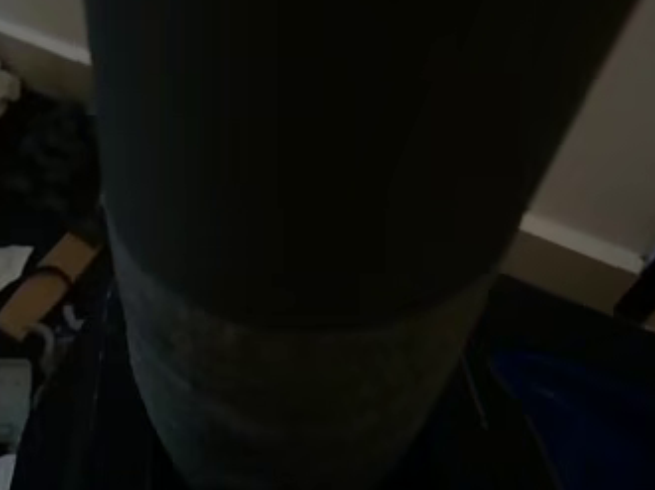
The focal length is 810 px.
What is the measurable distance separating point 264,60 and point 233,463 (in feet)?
0.108

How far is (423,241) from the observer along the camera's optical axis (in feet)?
0.179

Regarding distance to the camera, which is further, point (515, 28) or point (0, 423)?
point (0, 423)

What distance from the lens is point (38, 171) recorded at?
0.840 m

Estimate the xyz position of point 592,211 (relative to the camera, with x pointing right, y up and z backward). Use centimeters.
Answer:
(23.2, 3.2, -75.8)

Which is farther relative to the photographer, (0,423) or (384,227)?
(0,423)

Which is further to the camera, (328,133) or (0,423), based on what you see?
(0,423)

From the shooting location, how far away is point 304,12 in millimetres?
42

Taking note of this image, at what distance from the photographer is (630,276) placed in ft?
2.589

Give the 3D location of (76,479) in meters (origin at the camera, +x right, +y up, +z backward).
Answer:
(-0.020, -0.018, -0.063)

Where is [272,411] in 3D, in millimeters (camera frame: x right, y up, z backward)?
(-4, -12, -60)

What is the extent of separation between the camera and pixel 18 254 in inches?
31.76

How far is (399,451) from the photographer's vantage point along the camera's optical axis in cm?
6.9

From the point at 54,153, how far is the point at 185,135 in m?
0.851

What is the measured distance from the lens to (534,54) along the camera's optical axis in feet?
0.151

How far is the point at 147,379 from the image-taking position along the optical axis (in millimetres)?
63

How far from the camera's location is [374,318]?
58 millimetres

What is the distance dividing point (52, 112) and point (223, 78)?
2.931ft

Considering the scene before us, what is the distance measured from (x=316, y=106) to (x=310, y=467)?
1.20 inches
